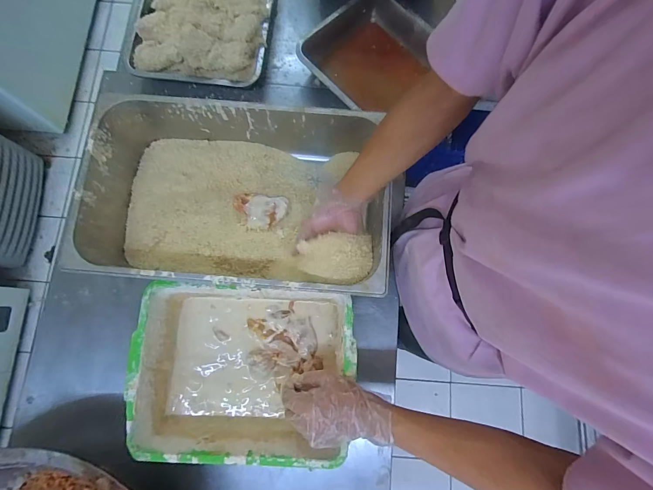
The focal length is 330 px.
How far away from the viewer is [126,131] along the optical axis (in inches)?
26.02

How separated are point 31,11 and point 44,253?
1.119m

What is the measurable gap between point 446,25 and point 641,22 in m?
0.178

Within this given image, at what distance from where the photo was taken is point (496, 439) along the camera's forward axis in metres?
0.397

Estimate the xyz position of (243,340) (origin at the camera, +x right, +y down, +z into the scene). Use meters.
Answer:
(-0.155, 0.177, 0.622)

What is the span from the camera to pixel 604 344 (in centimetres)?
22.3

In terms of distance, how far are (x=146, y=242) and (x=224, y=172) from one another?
0.206 meters

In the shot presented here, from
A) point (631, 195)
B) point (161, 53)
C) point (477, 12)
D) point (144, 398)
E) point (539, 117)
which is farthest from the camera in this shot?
point (161, 53)

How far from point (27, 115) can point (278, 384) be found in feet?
5.990

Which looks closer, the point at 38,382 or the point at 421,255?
the point at 421,255

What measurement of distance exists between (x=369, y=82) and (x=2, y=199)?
5.426 ft

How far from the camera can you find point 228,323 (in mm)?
628

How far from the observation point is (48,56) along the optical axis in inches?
64.07

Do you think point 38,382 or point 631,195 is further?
point 38,382

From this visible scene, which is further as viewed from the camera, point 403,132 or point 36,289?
point 36,289

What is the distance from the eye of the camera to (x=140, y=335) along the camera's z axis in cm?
53.5

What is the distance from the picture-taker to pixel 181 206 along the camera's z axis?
2.227 ft

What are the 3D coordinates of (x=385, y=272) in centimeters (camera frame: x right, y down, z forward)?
(9.4, 4.3, 53.3)

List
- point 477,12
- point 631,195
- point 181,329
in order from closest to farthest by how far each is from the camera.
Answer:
point 631,195
point 477,12
point 181,329

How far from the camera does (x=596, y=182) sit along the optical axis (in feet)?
0.670

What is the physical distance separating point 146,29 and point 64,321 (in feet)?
2.076

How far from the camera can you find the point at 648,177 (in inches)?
6.91

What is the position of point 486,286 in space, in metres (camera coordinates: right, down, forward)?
(0.158, 0.041, 0.331)
